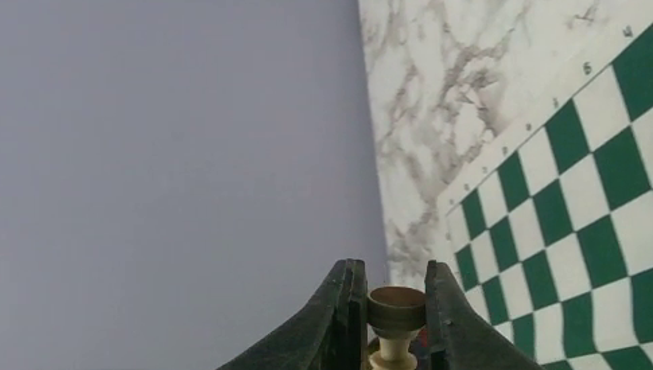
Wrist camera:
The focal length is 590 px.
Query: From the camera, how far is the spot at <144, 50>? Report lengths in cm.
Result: 76.9 cm
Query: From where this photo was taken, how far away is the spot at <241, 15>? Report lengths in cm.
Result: 79.7 cm
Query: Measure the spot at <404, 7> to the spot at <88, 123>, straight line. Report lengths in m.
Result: 0.403 m
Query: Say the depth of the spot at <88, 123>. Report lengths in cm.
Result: 74.6 cm
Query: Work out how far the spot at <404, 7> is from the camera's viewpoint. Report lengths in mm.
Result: 605 mm
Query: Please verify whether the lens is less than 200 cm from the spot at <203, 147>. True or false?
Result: true
